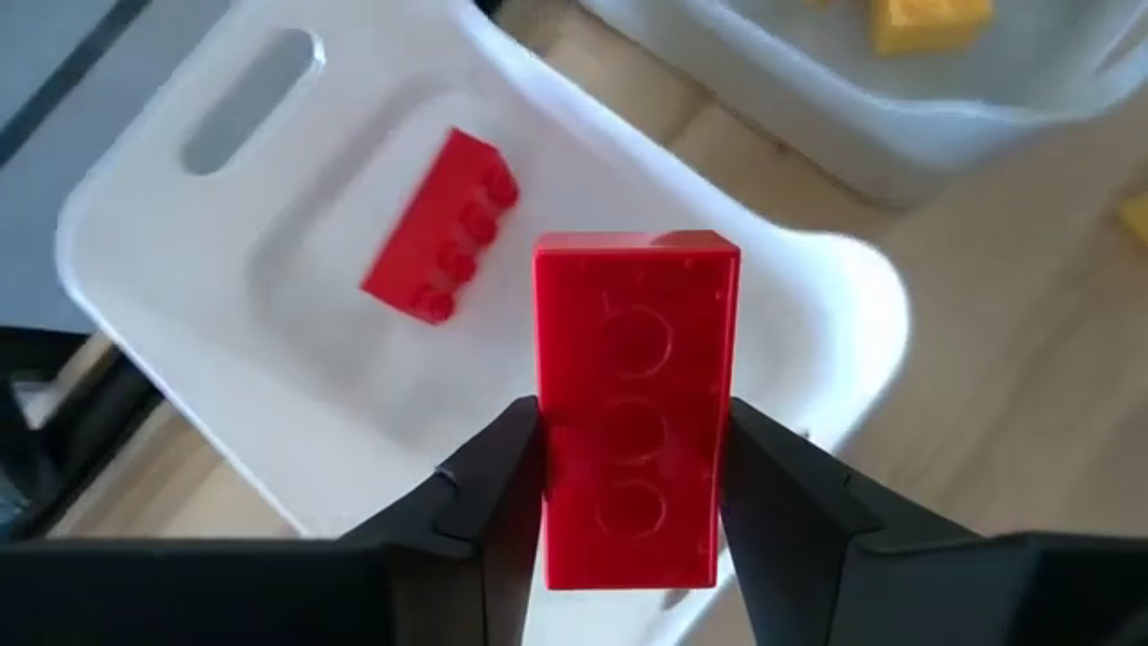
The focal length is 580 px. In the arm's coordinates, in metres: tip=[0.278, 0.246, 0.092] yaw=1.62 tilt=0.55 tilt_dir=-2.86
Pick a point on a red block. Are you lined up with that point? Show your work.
Red block: at (635, 289)
Going straight down, the gripper lands at: (632, 429)
Offset right in the picture ~ 0.002 m
Offset up in the picture ~ 0.021 m
Picture right, in the arm's axes = (cos(yaw), sin(yaw)) = (cos(1.62), sin(1.62)) = (-0.049, 0.999)
Picture up, in the arm's axes = (-sin(yaw), cos(yaw)) = (-0.999, -0.049)
Move = offset right * picture right + offset up * picture up = 0.002 * (-0.049, 0.999) + 0.021 * (-0.999, -0.049) = (-0.021, 0.001) m
New position = tip + move = (0.278, 0.246) + (-0.021, 0.001) = (0.257, 0.247) m
Distance to move = sqrt((-0.021)**2 + 0.001**2) = 0.021 m
Lined up (within 0.02 m)? 0.021 >= 0.02, so no
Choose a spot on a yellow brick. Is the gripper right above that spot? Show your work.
Yellow brick: at (919, 26)
Going straight down, the gripper lands at: (632, 429)
Offset right in the picture ~ 0.098 m
Offset up in the picture ~ 0.137 m
Picture right, in the arm's axes = (cos(yaw), sin(yaw)) = (cos(1.62), sin(1.62)) = (-0.049, 0.999)
Picture up, in the arm's axes = (-sin(yaw), cos(yaw)) = (-0.999, -0.049)
Move = offset right * picture right + offset up * picture up = 0.098 * (-0.049, 0.999) + 0.137 * (-0.999, -0.049) = (-0.142, 0.091) m
New position = tip + move = (0.278, 0.246) + (-0.142, 0.091) = (0.136, 0.337) m
Distance to move = sqrt((-0.142)**2 + 0.091**2) = 0.169 m
Lined up (within 0.02 m)? 0.169 >= 0.02, so no
